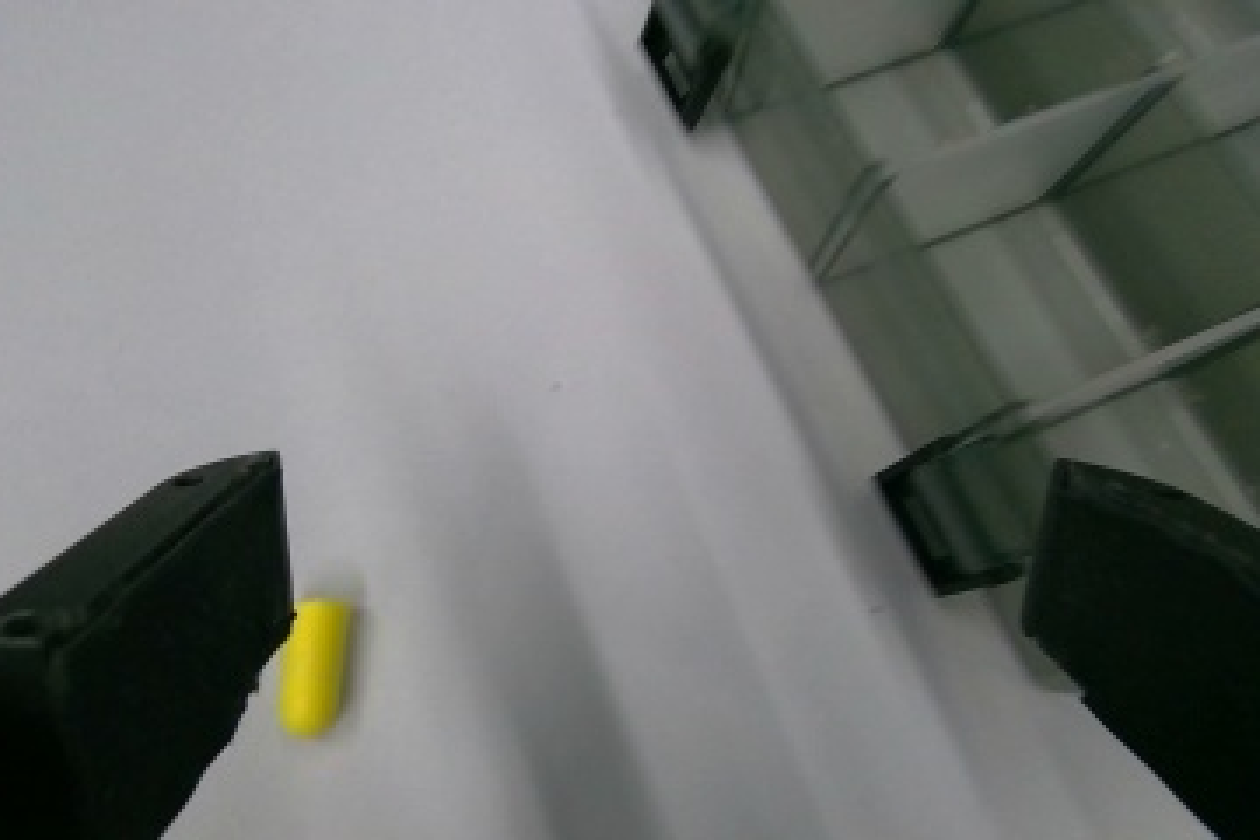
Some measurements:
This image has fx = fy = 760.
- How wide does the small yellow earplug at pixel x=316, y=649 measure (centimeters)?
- 1.0 cm
